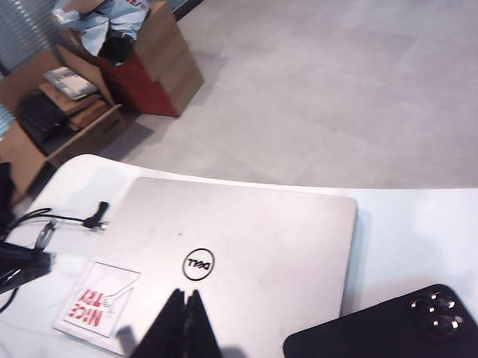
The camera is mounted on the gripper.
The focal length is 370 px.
Question: Suppose the photo is turned upside down. Does the black phone located at [428, 323] end up nearer the top than the laptop located at [263, 252]?
1. no 2. yes
Answer: 2

Question: Sweeping across the picture rightward, which of the laptop located at [263, 252] or the black phone located at [428, 323] gets touched last?
1. the black phone 2. the laptop
Answer: 1

Question: Which has fewer pixel columns between it and the image's right edge: the black phone located at [428, 323] or the laptop located at [263, 252]?
1. the black phone 2. the laptop
Answer: 1

Question: With scissors working down from the picture's top, which of the laptop located at [263, 252] or the black phone located at [428, 323] do they reach first?
1. the black phone 2. the laptop
Answer: 2

